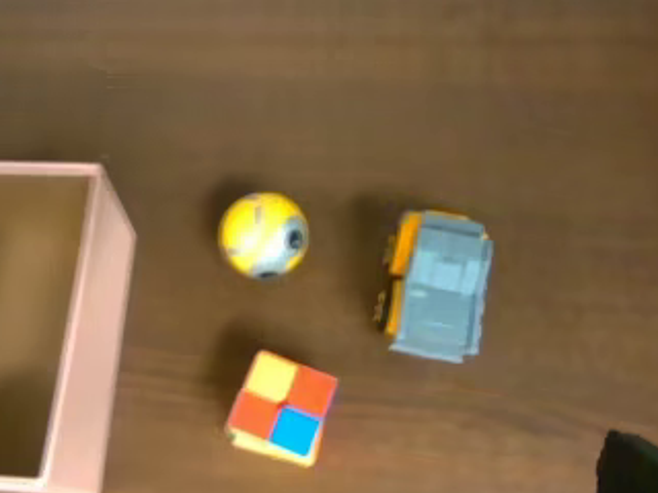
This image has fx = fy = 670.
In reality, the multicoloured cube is 0.051 m wide.
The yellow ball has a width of 0.058 m.
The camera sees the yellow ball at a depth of 0.431 m.
